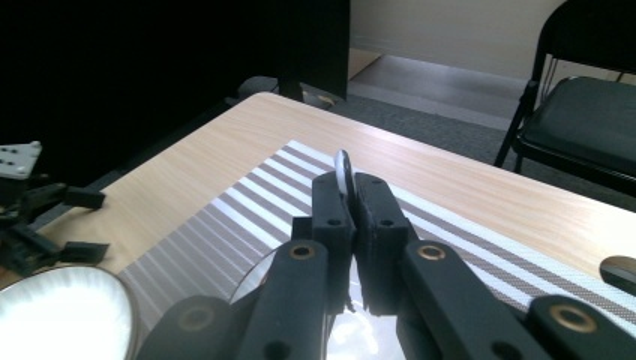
Of the surface at column 53, row 161 and the surface at column 311, row 51, the one farther from the camera is the surface at column 311, row 51.
The surface at column 593, row 137 and the surface at column 57, row 140 are 1.5m apart.
Relative to the camera, the surface at column 281, row 18 sits at a depth of 1.4m.
The surface at column 521, row 87 has a depth from the camera of 1.7m.
The segment joining the surface at column 281, row 18 and the surface at column 521, row 87 has a length of 1.3m.
From the lens, the surface at column 593, row 137 is about 0.7m away.
The surface at column 57, row 140 is at a depth of 1.1m.
The camera sees the surface at column 183, row 132 at a depth of 1.5m.
